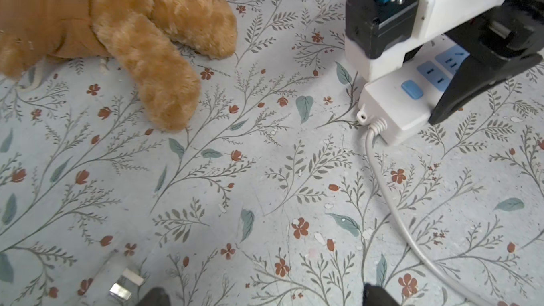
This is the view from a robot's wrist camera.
If this picture were rotated 180 degrees, would the power strip end up to the right or left of the brown teddy? Left
Which direction should the brown teddy be nudged, left or right, to bring it sideways toward the power strip in the picture? Right
Treating the image as a 2D array with row 0 at the bottom, is the power strip in a lower-numbered row than the brown teddy? Yes
